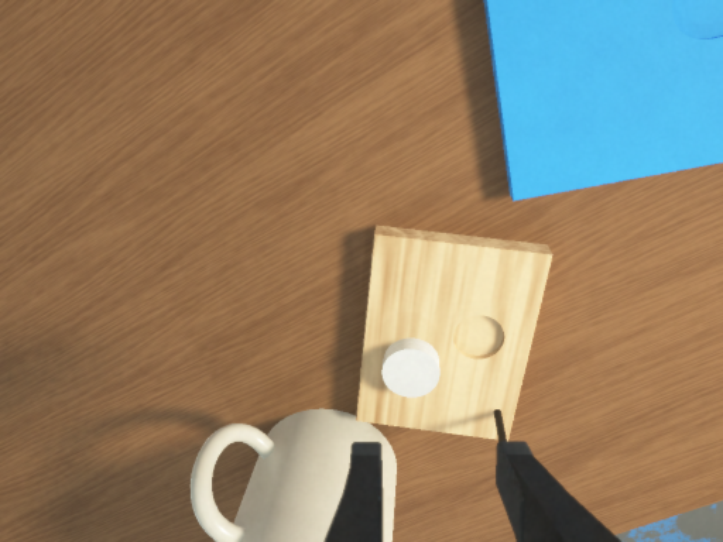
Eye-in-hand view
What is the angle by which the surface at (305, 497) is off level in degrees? 90°
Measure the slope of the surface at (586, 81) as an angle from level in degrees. 0°
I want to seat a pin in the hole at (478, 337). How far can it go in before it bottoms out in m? 0.004 metres
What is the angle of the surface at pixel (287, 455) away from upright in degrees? 0°
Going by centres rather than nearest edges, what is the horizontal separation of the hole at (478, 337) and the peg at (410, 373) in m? 0.038 metres
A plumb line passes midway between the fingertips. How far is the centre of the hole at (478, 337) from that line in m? 0.040 metres
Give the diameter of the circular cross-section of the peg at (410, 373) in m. 0.030 metres
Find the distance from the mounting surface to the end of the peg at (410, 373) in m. 0.011 metres
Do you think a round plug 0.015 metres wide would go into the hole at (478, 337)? yes
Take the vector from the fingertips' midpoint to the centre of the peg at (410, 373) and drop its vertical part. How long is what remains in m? 0.049 metres
